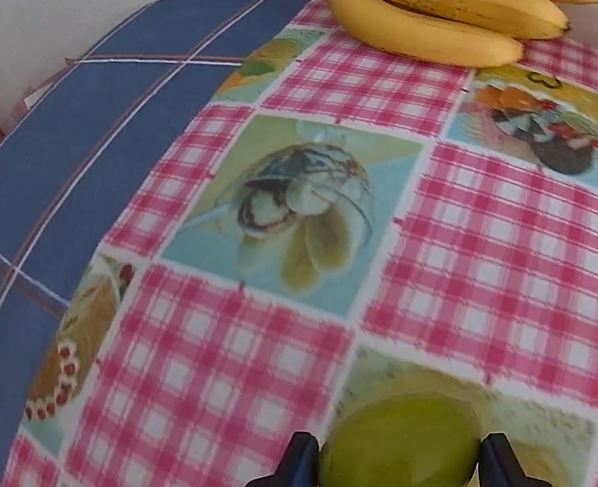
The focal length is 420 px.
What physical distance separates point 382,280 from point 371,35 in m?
0.197

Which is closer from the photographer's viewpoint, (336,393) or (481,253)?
(336,393)

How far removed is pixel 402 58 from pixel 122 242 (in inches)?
9.03

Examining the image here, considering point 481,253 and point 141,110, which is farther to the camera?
point 141,110

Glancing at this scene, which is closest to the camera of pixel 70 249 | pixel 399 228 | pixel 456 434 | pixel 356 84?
pixel 456 434

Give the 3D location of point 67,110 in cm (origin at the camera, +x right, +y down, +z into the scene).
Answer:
(-23.3, -13.9, 35.7)

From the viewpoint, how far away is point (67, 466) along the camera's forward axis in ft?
0.562

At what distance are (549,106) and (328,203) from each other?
169 millimetres

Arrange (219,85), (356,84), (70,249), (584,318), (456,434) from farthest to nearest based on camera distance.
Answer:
(219,85)
(356,84)
(70,249)
(584,318)
(456,434)

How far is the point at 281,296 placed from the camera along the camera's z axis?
0.637 ft

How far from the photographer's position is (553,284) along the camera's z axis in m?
0.169

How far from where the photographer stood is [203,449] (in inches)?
6.43

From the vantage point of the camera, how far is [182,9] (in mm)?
429

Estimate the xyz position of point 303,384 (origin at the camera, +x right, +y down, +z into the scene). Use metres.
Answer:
(0.001, 0.059, 0.170)

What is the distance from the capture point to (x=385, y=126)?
0.241 m

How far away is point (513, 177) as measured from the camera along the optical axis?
20.6 cm

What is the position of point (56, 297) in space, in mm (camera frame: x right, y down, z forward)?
(-154, 24, 230)

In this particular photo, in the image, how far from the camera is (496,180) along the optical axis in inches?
8.14

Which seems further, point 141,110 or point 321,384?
point 141,110

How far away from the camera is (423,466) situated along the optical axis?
0.286 feet

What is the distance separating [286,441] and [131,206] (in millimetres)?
175

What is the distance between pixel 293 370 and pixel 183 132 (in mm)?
188

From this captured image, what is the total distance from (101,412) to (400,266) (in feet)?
0.541
